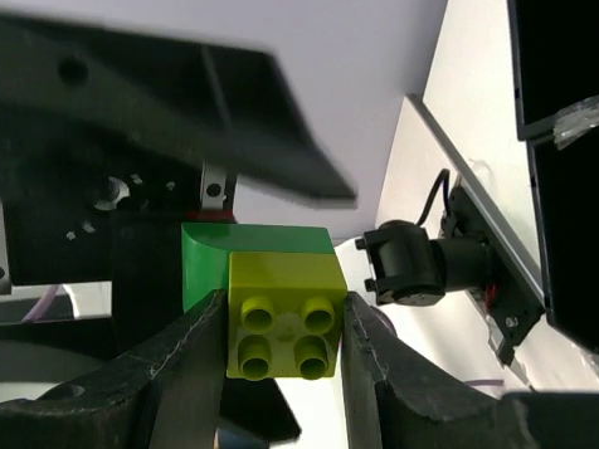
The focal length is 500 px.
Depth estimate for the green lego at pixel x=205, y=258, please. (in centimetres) 15.7 centimetres
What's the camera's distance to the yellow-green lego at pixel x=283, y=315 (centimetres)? 13.4 centimetres
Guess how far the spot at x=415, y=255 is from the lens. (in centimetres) 51.4 centimetres
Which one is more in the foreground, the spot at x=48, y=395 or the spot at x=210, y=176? the spot at x=48, y=395
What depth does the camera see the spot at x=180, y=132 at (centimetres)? 12.4 centimetres
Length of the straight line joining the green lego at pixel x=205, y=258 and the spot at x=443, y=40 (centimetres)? 57.6 centimetres
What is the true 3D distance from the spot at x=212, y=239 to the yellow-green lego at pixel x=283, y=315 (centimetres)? 4.0 centimetres
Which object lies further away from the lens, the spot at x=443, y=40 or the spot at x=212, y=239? the spot at x=443, y=40
